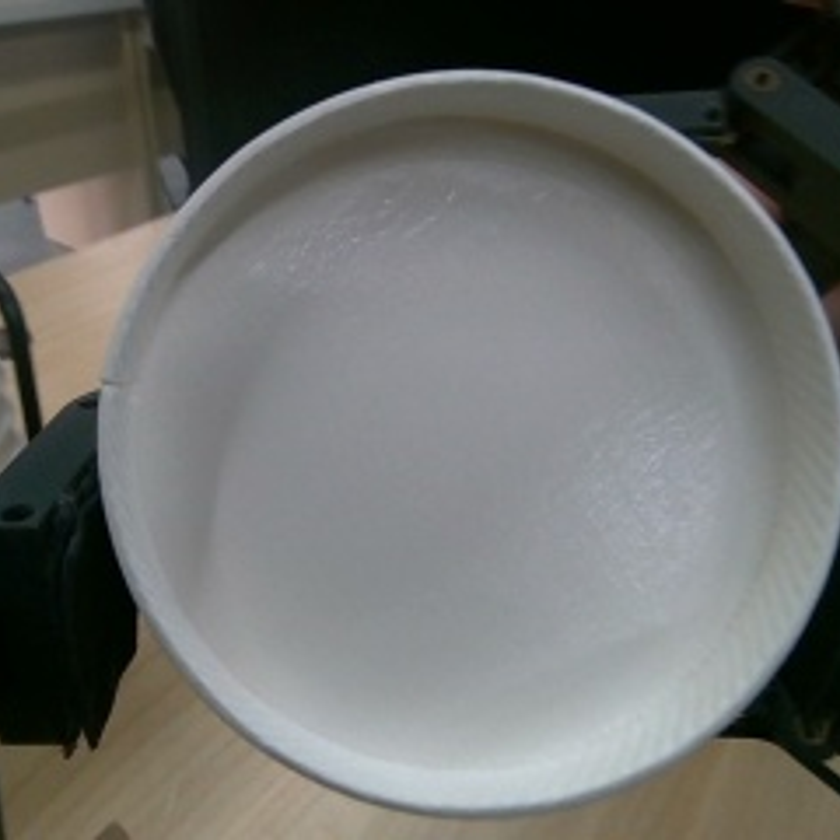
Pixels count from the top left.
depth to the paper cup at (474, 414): 8 cm.
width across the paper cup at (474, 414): 7 cm.
